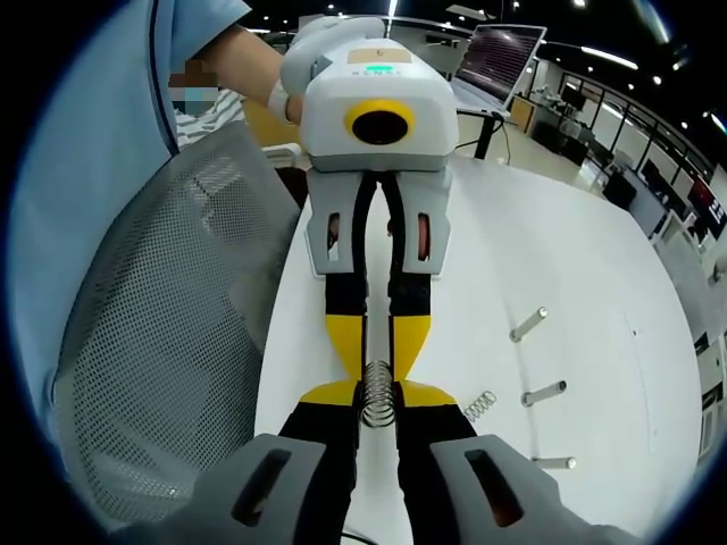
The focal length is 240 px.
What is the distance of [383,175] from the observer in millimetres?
132

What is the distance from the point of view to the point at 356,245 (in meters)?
0.129

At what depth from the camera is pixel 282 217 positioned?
1.017ft

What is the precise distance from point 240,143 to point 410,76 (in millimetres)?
265

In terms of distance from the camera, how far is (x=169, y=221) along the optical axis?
16.1 cm

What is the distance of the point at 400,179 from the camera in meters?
0.125

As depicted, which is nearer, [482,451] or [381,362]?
[482,451]

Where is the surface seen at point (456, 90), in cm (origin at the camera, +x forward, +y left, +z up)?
(45.2, -21.2, 48.2)

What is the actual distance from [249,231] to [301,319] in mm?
125

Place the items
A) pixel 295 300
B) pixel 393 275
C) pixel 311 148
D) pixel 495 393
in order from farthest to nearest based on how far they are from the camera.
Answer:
pixel 295 300 > pixel 495 393 > pixel 393 275 > pixel 311 148

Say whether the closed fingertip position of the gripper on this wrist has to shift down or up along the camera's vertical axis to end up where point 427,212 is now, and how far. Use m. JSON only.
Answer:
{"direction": "up", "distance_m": 0.097}

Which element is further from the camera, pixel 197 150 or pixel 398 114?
pixel 197 150

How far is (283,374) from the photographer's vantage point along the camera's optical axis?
0.668ft

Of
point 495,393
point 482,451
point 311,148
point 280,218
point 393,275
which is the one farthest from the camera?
point 280,218

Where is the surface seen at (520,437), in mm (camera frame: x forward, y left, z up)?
(167, -147, -159)

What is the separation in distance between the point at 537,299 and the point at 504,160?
9.392 feet

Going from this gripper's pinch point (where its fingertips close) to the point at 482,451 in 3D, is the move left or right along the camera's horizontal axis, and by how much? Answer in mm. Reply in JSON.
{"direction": "right", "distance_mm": 30}

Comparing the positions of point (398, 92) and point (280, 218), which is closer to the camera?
point (398, 92)

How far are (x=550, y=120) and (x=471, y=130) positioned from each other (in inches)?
74.02

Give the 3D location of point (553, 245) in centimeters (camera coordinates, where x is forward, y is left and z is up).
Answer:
(33.6, -31.8, 5.7)

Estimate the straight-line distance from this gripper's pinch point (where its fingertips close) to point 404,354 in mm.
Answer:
24

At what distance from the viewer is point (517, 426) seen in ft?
0.574

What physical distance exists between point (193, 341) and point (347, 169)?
0.198 metres

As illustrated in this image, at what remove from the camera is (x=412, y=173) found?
0.124 m

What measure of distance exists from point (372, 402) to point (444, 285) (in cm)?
19.9

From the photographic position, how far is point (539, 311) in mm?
189

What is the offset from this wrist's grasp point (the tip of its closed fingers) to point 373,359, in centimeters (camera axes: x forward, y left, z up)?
(9.2, 0.4, -1.5)
